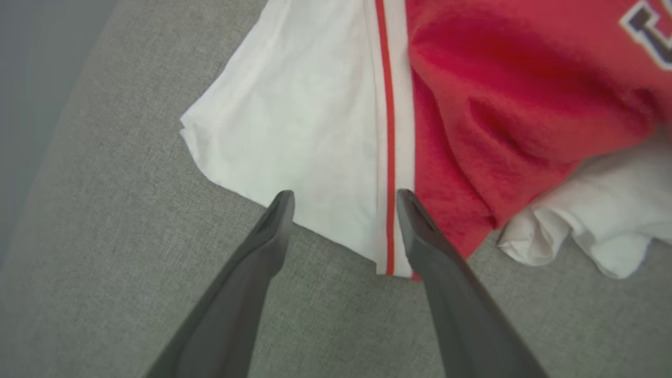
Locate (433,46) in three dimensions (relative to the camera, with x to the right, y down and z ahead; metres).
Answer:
(0.046, -0.062, 0.117)

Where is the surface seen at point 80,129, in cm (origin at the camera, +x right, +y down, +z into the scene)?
(-15.5, -3.1, 14.9)

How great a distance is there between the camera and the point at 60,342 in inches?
5.31

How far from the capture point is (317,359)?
124 mm

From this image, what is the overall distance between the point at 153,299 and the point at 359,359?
0.366 ft

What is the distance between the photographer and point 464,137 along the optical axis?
0.115 meters

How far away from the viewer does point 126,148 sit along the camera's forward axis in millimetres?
142

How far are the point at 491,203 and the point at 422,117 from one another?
0.051m

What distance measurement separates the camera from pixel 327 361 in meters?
0.124

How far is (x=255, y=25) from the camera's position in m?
0.141

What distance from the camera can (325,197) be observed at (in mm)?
128

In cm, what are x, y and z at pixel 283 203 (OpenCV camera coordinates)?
(-1.9, 0.8, 9.5)

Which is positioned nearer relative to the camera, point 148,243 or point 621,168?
point 621,168

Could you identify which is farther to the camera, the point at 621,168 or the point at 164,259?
the point at 164,259

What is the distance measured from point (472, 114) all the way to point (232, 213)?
0.405 ft

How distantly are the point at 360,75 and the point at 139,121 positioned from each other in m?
0.126

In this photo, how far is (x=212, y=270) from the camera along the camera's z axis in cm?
13.0

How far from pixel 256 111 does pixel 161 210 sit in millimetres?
74

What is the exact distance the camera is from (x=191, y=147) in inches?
5.34

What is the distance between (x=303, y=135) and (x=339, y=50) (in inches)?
1.87
